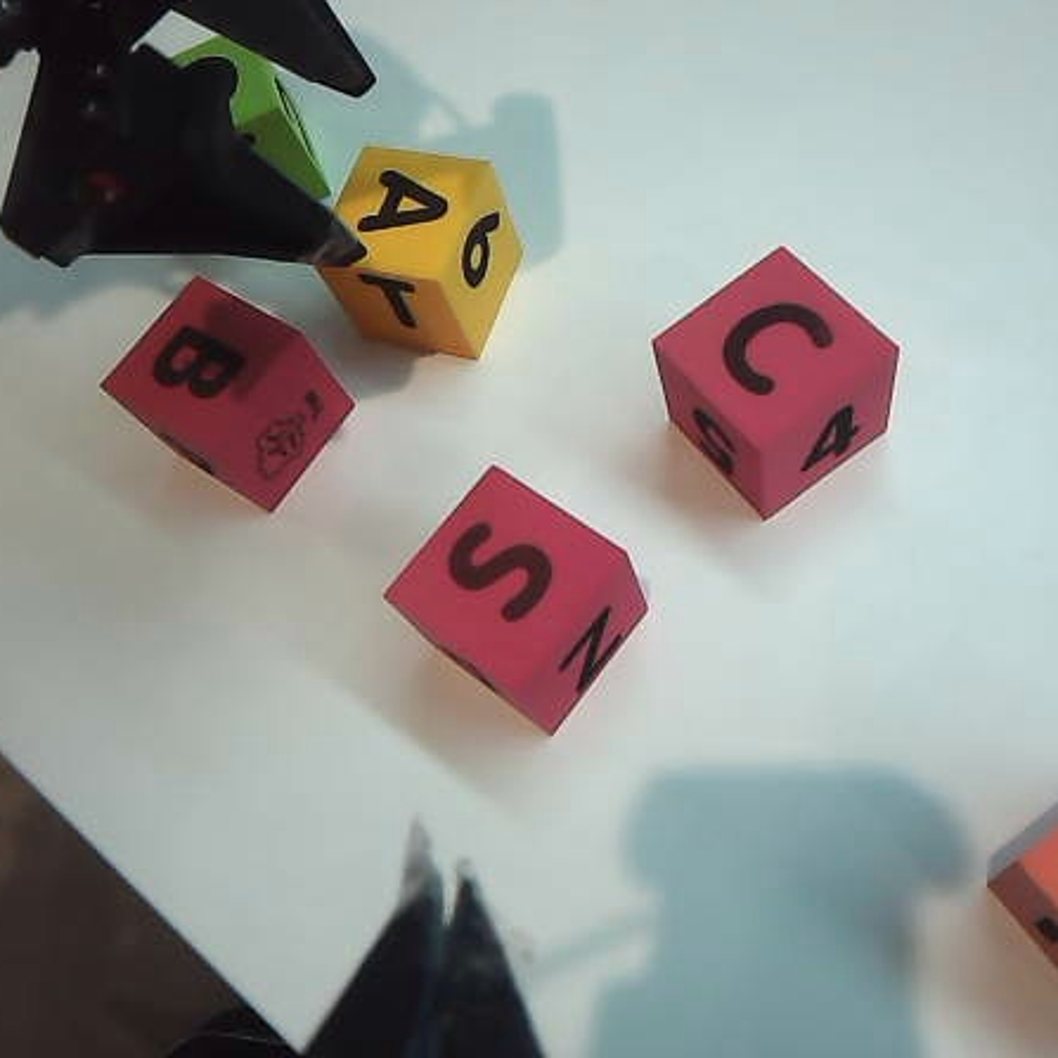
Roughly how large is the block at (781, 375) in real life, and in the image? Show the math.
Physical size: about 6.6 cm
Endpoints: (693, 441), (863, 316)
Apparent size = sqrt((863 - 693)^2 + (441 - 316)^2) = 211 px
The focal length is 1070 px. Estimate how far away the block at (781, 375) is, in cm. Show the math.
Distance = focal length * physical size / apparent size = 1070 * 6.6 / 211 = 33.5 cm
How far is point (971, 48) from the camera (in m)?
0.407
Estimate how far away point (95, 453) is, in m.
0.414
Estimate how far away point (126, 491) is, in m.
0.404
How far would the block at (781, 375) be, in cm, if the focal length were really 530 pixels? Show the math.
Distance = focal length * physical size / apparent size = 530 * 6.6 / 211 = 16.6 cm
